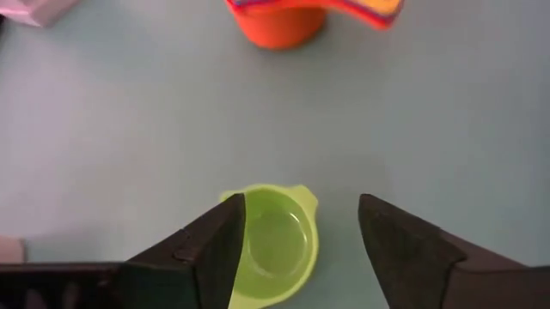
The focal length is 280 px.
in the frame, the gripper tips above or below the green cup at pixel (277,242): above
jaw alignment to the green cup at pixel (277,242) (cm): 1.1 to the left, 6.0 down
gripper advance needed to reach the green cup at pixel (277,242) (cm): 5.7
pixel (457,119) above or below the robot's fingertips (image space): above
